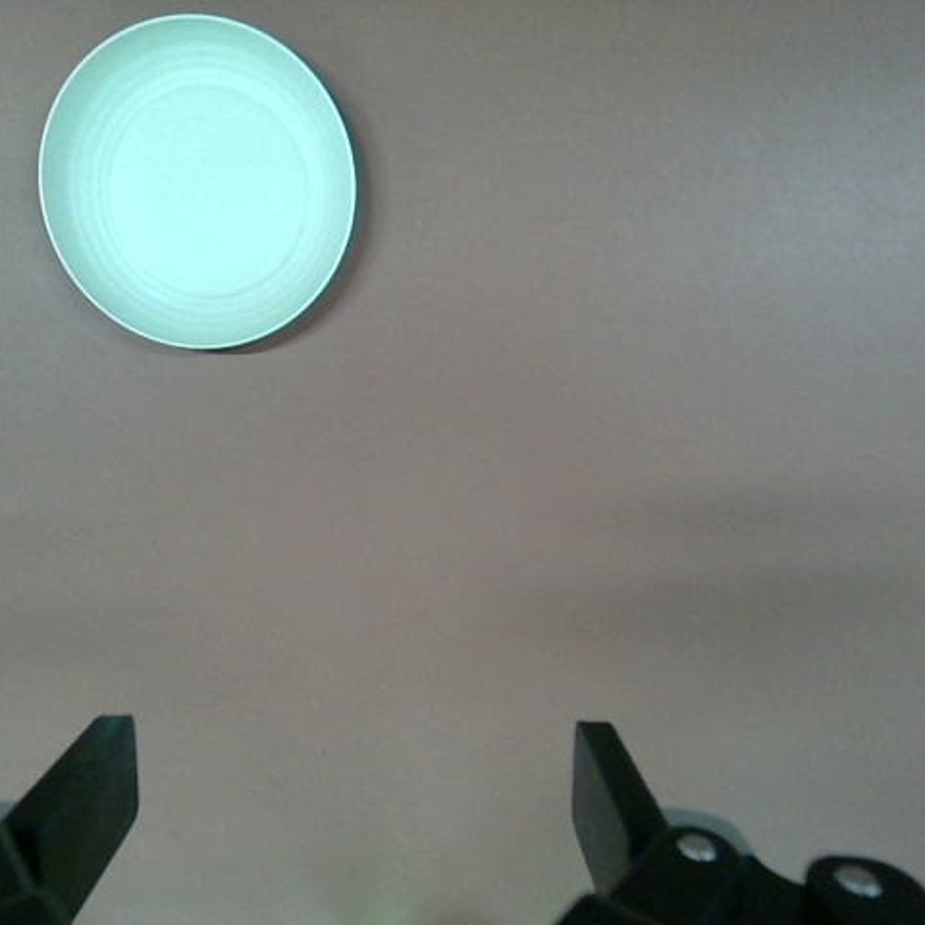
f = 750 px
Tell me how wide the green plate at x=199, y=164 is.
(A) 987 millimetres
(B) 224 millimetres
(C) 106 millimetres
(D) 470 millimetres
(B)

